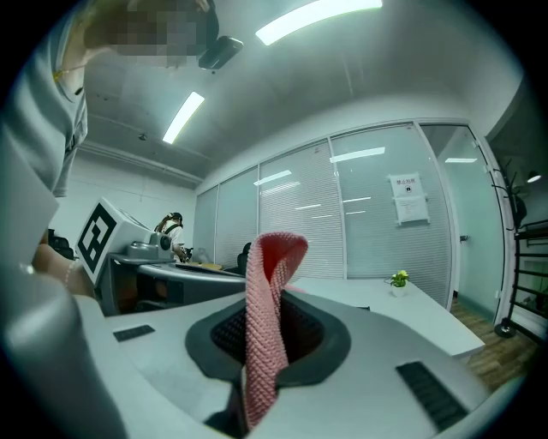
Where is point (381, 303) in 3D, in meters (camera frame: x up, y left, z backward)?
(-0.429, -0.584, -0.514)

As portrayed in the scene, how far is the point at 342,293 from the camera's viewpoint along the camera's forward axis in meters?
0.749

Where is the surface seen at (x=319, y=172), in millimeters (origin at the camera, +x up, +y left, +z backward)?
(579, -520, -1362)

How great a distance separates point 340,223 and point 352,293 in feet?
2.213

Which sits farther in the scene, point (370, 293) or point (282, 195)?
point (282, 195)

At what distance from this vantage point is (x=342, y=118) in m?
1.244

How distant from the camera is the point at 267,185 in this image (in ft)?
5.715

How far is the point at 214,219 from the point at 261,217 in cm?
116.8

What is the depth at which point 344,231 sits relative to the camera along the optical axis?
1.153 m

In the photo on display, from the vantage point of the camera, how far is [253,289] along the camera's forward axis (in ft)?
0.252

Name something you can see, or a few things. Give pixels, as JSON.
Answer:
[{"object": "cloth", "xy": [261, 344]}]

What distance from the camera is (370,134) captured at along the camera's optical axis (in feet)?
3.489

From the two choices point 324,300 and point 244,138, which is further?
point 244,138

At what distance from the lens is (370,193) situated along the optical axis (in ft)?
3.468

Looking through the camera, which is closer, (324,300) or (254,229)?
(324,300)

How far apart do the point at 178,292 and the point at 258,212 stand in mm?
1698

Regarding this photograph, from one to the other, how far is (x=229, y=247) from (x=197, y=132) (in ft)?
7.743

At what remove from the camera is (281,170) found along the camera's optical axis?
1.651 meters
